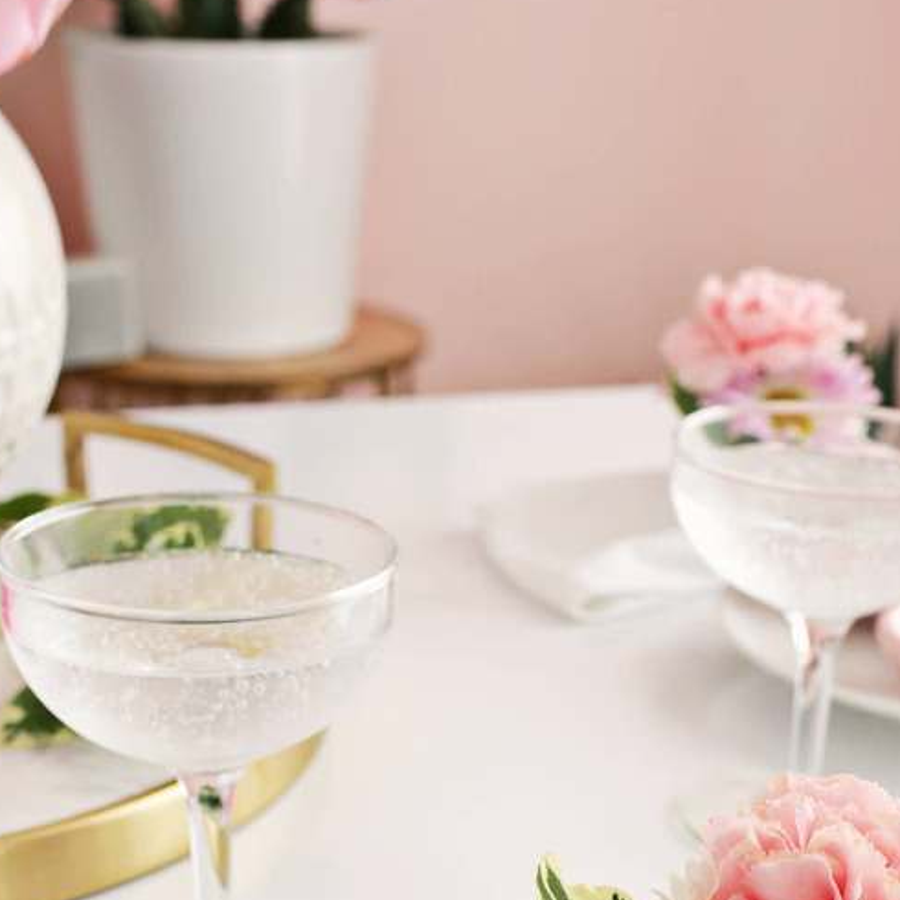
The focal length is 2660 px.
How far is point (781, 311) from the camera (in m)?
0.975
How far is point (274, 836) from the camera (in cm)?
77.3
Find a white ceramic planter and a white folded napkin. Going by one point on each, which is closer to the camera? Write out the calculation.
White ceramic planter: pixel (228, 182), depth ≈ 164.2 cm
White folded napkin: pixel (641, 540), depth ≈ 98.6 cm
Comparison: 98.6 < 164.2
Closer to the camera: white folded napkin
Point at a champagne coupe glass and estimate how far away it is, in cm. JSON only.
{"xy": [201, 706], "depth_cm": 63.3}
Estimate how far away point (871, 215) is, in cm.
212.9
